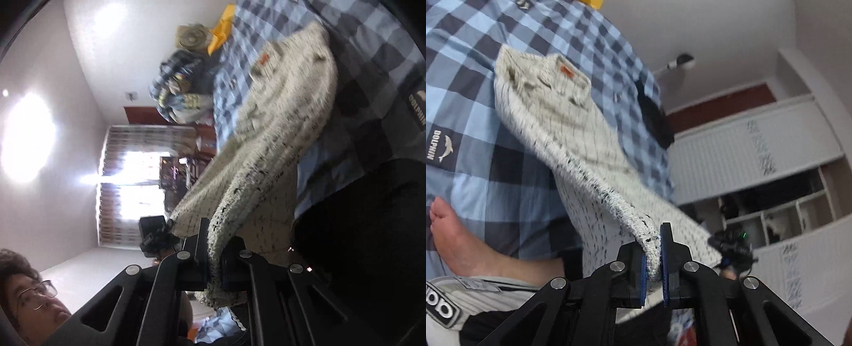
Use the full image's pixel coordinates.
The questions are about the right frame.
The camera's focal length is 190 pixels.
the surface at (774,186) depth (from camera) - 7.6 feet
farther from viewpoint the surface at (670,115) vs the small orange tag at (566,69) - the surface at (670,115)
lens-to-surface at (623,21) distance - 5.8 feet
